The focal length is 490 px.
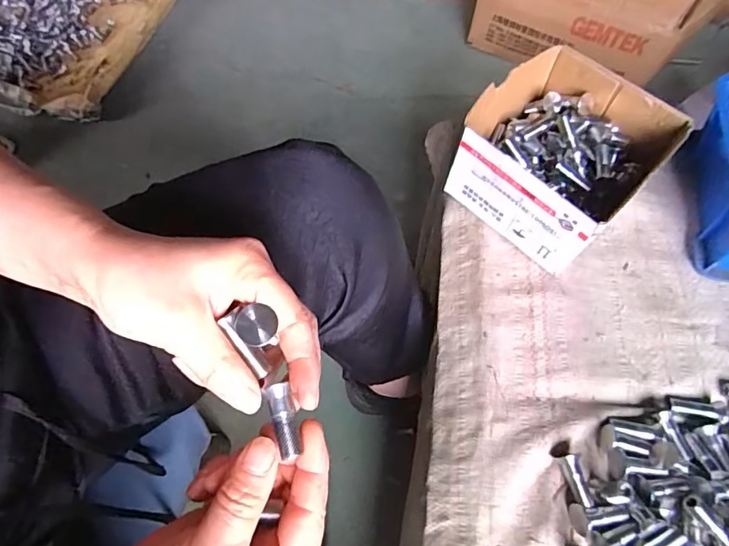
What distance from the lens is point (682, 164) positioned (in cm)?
50.2

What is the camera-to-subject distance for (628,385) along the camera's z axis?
39.2 cm

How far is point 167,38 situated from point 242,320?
3.340 feet

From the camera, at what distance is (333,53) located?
1035mm

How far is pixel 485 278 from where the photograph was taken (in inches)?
16.66

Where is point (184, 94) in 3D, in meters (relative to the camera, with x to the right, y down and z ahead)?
(-0.357, -0.353, 0.959)

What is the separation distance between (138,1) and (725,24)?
1340mm

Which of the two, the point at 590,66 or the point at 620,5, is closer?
the point at 590,66

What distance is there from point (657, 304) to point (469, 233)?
0.17m

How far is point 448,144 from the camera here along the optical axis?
0.55 m

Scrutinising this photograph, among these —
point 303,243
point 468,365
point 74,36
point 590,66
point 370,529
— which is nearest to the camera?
point 303,243

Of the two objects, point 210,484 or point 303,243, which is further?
point 303,243

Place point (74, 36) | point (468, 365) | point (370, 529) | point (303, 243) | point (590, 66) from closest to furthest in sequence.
point (303, 243) < point (468, 365) < point (590, 66) < point (370, 529) < point (74, 36)

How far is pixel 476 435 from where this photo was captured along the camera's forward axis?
14.24 inches

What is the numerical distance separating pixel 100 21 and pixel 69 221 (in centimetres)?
104.5

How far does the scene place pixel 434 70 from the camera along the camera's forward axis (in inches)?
39.76

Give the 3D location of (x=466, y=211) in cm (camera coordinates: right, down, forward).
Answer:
(9.5, -5.7, 46.2)

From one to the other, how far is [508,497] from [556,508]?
3.5 cm

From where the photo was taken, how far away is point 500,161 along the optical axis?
0.39 metres

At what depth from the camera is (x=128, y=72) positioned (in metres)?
0.97

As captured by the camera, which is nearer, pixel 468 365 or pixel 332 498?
pixel 468 365

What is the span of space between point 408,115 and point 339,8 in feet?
1.26

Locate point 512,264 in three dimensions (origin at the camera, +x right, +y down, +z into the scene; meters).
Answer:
(0.129, -0.007, 0.436)
